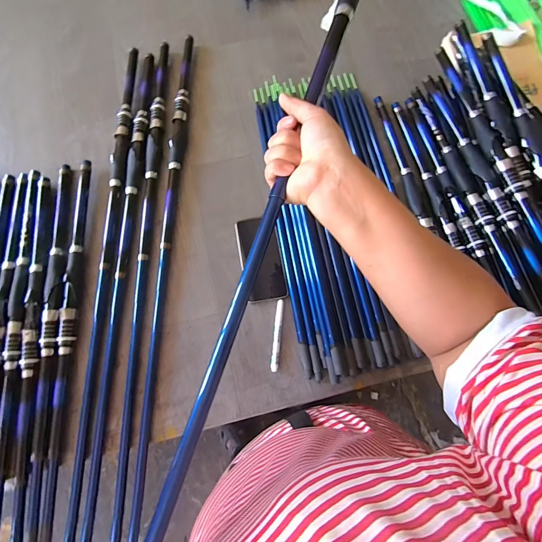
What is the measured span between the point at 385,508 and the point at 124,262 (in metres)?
0.542

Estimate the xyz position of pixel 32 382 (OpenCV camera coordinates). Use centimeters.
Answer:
(-38.4, 17.9, 53.4)

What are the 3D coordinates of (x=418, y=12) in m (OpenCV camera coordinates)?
(0.353, -0.620, 0.796)

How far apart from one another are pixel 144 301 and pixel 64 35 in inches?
26.56

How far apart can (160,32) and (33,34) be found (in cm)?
29.0

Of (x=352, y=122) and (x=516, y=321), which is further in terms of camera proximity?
(x=352, y=122)

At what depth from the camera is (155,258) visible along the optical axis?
0.604m

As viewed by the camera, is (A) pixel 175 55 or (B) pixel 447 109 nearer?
(B) pixel 447 109

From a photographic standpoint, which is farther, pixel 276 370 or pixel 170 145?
pixel 170 145

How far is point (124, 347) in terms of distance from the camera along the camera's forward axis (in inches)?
22.18

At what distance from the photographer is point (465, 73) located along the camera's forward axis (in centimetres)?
65.2

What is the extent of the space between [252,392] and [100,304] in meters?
0.304

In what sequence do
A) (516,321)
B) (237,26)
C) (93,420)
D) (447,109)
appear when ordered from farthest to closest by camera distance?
(237,26) > (447,109) > (93,420) > (516,321)

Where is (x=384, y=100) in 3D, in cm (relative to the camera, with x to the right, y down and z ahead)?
(24.4, -36.5, 71.0)

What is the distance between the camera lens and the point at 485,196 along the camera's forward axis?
0.570 metres

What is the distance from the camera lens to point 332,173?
0.962 feet

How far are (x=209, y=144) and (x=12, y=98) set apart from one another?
43.9 centimetres

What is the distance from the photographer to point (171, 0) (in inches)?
31.91

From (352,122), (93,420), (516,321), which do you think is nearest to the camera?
(516,321)

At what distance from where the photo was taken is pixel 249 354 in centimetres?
56.5

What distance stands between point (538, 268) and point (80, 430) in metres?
0.761

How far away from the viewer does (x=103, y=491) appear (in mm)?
506

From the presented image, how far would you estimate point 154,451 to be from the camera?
47.66 inches
